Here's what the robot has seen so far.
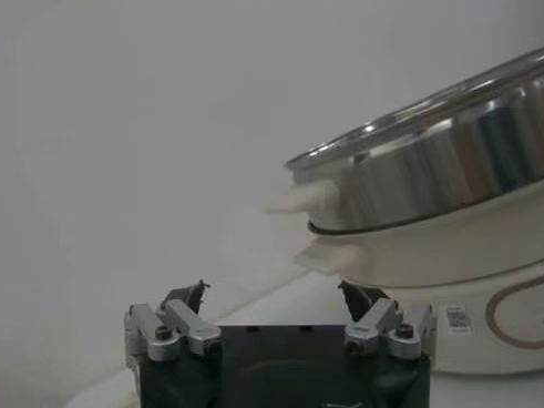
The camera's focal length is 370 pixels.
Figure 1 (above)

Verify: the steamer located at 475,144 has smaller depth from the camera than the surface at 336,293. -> Yes.
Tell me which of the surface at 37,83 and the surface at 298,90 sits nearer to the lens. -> The surface at 37,83.
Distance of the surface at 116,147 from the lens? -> 58.4 cm.
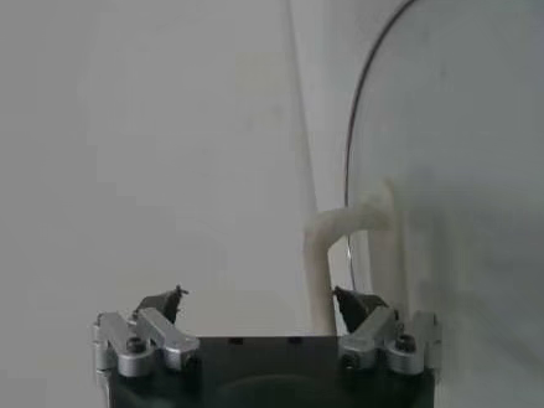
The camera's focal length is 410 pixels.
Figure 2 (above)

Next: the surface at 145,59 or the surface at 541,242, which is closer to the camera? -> The surface at 541,242.
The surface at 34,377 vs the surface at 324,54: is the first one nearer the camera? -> No.
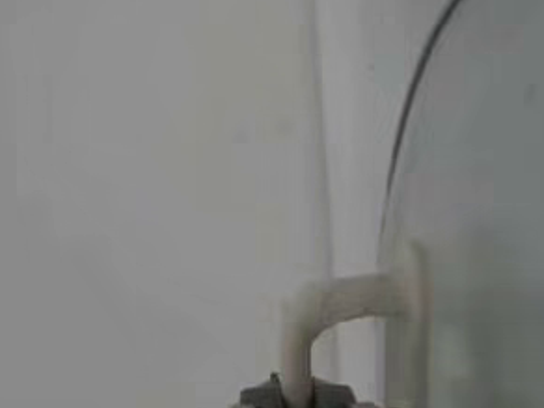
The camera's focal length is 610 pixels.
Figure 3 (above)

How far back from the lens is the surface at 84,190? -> 44.5 cm.
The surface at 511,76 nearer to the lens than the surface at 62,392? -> Yes.
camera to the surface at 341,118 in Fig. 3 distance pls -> 42.0 cm.
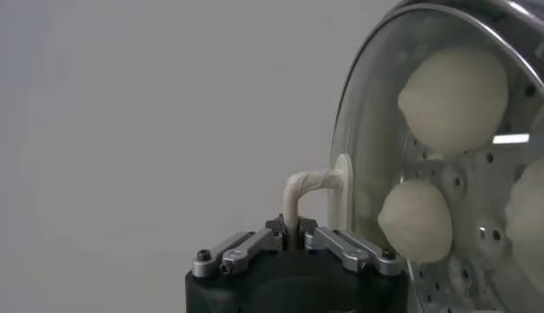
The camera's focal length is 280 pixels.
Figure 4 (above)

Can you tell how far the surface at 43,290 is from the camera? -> 46.1 cm.
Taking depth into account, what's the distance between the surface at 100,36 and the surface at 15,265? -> 41.1 cm.
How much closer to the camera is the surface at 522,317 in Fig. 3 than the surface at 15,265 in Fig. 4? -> 24.9 cm.
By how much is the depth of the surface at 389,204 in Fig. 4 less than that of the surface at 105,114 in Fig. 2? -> 16.4 cm.
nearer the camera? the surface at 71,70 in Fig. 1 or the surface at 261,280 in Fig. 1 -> The surface at 71,70 in Fig. 1.
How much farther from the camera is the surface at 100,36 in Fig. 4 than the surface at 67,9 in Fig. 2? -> 6.5 cm.
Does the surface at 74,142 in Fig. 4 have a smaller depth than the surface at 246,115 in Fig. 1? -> Yes.
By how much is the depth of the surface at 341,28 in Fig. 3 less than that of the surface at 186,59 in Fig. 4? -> 8.7 cm.
